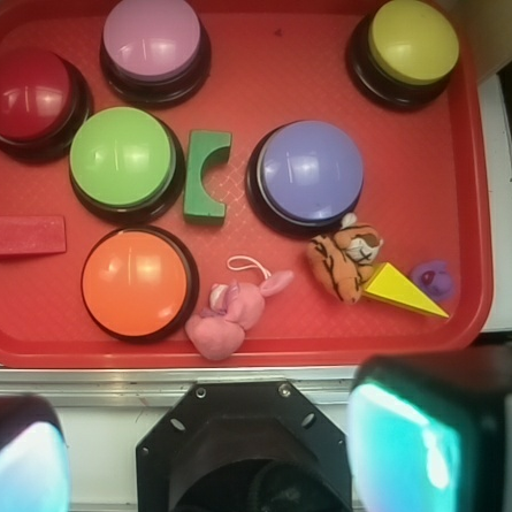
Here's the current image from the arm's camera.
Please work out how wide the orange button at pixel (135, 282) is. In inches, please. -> 3 inches, roughly.
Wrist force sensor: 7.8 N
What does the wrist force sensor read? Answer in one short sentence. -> The wrist force sensor reads 7.8 N.
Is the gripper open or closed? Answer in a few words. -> The gripper is open.
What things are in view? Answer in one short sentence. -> A red tray holds six colored buttons, a few blocks, two plush toys and a small purple object, with gripper parts in front.
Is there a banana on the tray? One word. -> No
